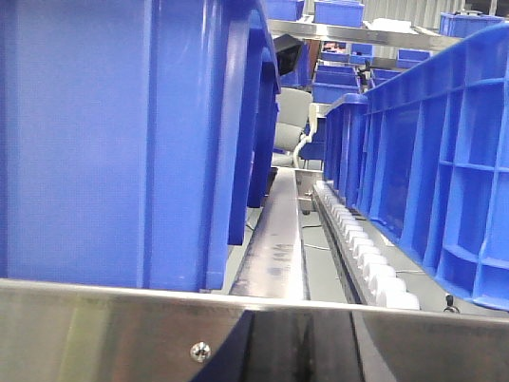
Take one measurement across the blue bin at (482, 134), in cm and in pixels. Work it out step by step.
Actual span ≈ 16.0 cm
Endpoints: (482, 30), (482, 305)
Span in the image = 305 - 30 = 275 px
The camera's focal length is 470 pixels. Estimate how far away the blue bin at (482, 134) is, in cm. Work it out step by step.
Depth = focal length × actual span / span in the image = 470 × 16.0 / 275 = 27.3 cm
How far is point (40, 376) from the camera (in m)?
0.212
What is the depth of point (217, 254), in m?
0.250
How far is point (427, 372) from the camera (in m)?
0.222
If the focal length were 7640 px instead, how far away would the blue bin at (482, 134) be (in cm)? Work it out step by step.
Depth = focal length × actual span / span in the image = 7640 × 16.0 / 275 = 444.5 cm
